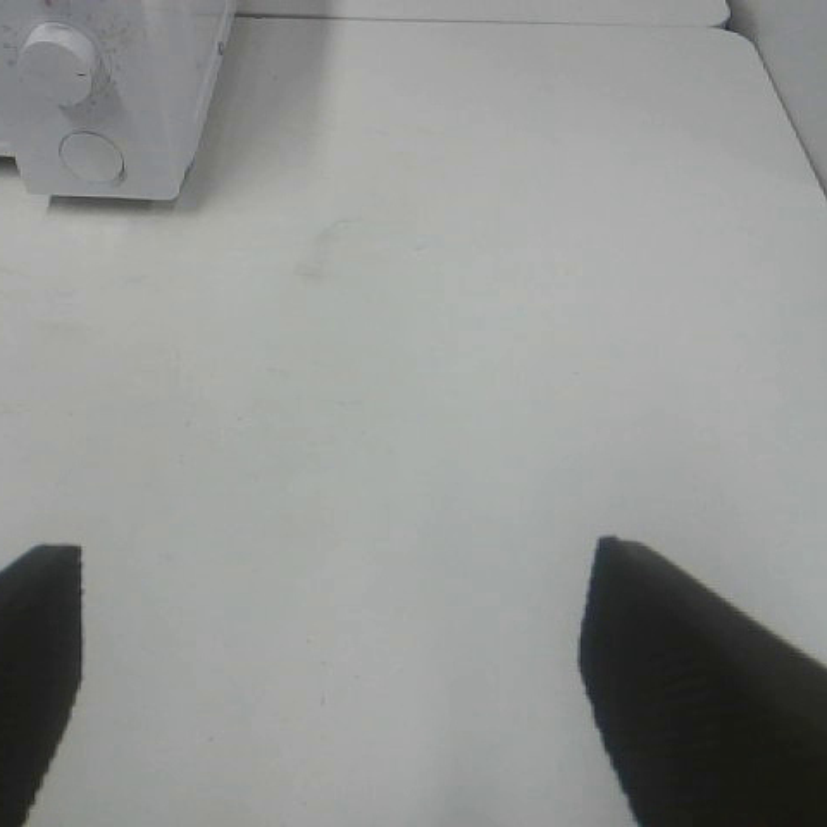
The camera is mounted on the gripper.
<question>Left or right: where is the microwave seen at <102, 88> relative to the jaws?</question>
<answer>That's left.</answer>
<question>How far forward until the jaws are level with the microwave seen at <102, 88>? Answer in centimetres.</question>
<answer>About 39.0 centimetres.</answer>
